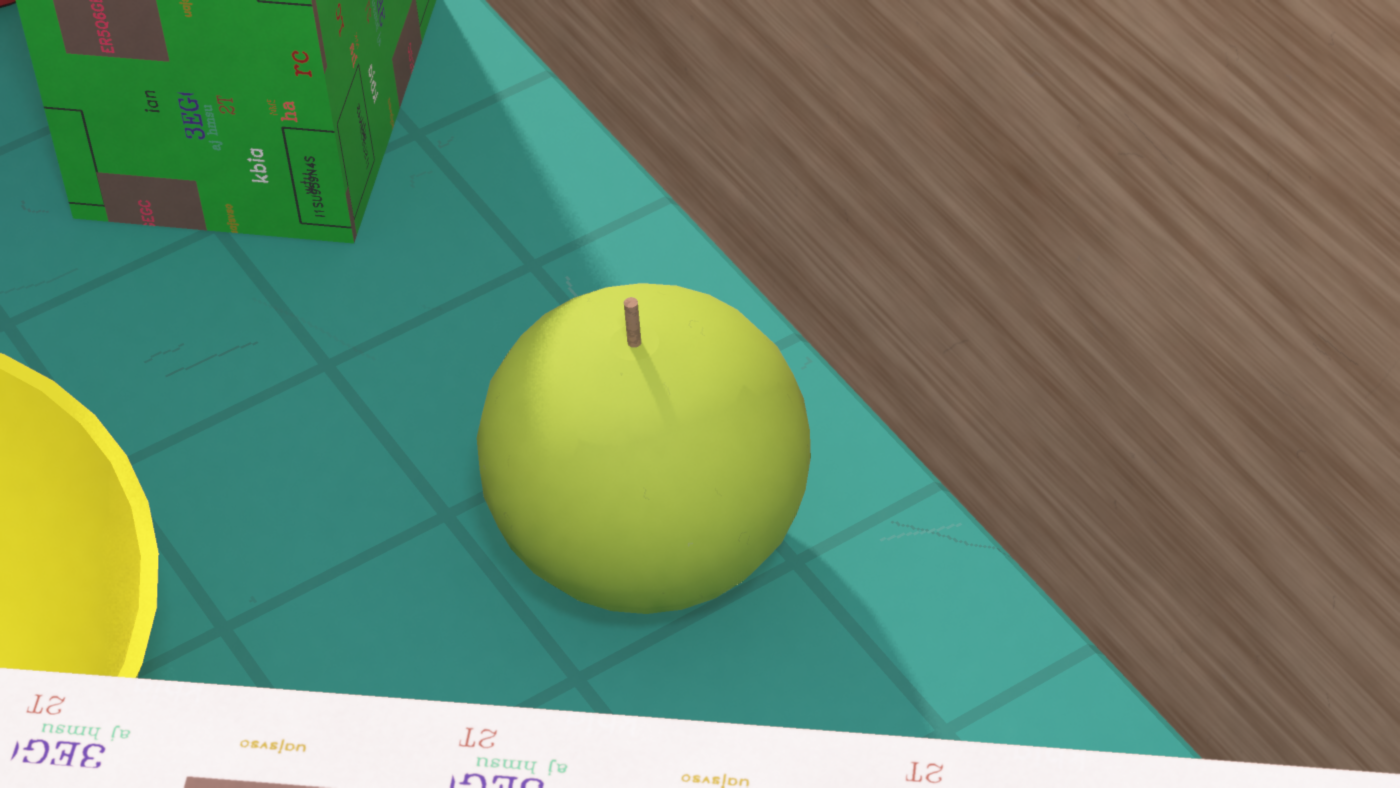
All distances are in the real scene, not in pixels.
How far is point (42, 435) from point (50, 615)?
3.3 cm

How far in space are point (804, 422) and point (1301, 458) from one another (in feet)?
1.47

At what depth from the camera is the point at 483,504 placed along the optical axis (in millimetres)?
637

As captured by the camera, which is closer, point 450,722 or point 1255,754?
point 450,722

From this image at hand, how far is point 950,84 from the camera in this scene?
43.74 inches

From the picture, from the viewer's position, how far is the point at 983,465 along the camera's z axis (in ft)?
4.01

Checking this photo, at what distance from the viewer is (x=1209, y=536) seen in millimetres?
1093

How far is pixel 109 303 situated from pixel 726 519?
0.16 metres

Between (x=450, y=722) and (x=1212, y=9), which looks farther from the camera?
(x=1212, y=9)

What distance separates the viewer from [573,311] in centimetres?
59.7

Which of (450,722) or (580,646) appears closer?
(450,722)

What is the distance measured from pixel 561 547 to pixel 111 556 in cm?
8.0

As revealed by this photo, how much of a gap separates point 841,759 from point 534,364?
219mm

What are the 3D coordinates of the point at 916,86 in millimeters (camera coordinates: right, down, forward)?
(73, -104, 1134)

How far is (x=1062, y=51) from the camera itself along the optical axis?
103.5 cm

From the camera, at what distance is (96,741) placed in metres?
0.39

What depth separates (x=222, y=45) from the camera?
650mm

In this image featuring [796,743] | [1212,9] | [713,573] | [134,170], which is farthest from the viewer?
[1212,9]

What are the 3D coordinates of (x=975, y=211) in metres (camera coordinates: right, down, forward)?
(0.094, -0.062, 1.137)

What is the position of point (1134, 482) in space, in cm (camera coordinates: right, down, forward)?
(14.6, 3.0, 112.3)

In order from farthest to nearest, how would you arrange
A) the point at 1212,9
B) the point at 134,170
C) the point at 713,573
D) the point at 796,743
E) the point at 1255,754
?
the point at 1255,754, the point at 1212,9, the point at 134,170, the point at 713,573, the point at 796,743

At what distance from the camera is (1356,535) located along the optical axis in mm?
1009

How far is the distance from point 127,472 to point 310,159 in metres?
0.10
